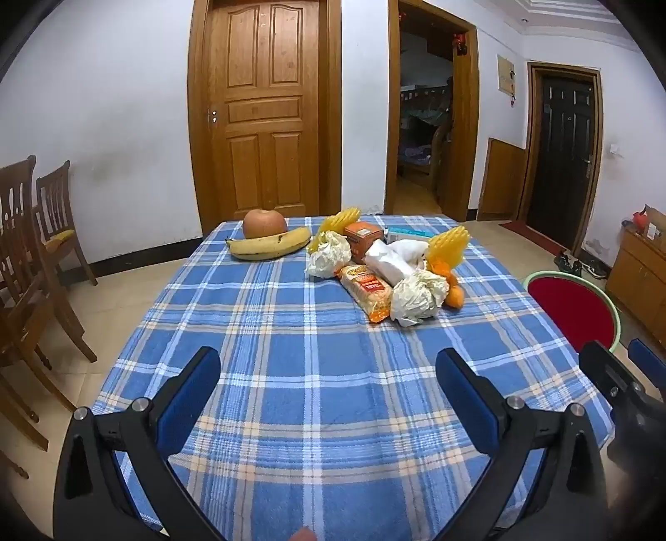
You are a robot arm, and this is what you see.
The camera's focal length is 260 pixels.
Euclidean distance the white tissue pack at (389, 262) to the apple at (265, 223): 21.1 cm
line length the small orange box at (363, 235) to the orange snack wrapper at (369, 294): 10.0 cm
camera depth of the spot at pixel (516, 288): 31.9 cm
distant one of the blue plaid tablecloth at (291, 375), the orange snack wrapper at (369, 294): The orange snack wrapper
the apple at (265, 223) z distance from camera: 39.7 cm
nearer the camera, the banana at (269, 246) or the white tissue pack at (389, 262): The white tissue pack
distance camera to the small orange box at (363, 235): 34.9 cm
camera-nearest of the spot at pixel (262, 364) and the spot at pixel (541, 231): The spot at pixel (262, 364)
